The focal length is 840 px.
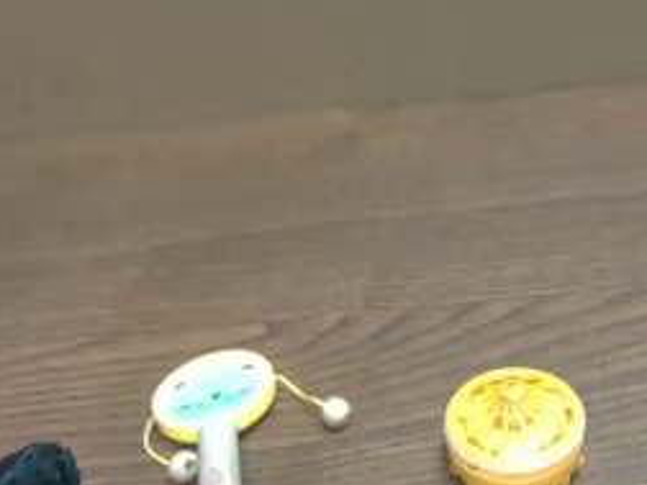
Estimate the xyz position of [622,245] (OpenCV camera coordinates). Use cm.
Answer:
(15.6, 0.2, 41.7)

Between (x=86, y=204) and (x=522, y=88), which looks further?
(x=522, y=88)

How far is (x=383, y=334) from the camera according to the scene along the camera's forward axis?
393 mm

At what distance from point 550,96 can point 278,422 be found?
0.345 metres

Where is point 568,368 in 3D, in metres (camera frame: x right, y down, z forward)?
(0.105, 0.054, 0.350)

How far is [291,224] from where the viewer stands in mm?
494

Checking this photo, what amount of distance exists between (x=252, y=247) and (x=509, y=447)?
0.224 meters

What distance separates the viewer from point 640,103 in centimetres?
55.3

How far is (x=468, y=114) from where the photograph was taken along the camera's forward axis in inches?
22.98

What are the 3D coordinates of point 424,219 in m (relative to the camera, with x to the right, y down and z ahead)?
(0.059, -0.013, 0.474)

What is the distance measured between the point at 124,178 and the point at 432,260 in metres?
0.241

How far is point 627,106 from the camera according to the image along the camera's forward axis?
0.556 m

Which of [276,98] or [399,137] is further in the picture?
[276,98]

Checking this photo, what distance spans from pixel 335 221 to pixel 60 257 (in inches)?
6.08

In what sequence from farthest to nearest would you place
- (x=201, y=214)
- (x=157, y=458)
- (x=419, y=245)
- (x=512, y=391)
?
(x=201, y=214) > (x=419, y=245) > (x=157, y=458) > (x=512, y=391)

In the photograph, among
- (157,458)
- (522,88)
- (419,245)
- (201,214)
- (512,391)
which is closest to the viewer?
(512,391)

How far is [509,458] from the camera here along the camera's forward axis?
0.288 m

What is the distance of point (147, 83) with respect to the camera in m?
0.630

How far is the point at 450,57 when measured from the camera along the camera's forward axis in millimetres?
593

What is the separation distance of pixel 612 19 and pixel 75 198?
38.1 centimetres

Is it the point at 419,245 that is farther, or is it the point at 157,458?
the point at 419,245

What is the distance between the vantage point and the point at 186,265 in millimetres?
475

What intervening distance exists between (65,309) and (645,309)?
0.290 metres
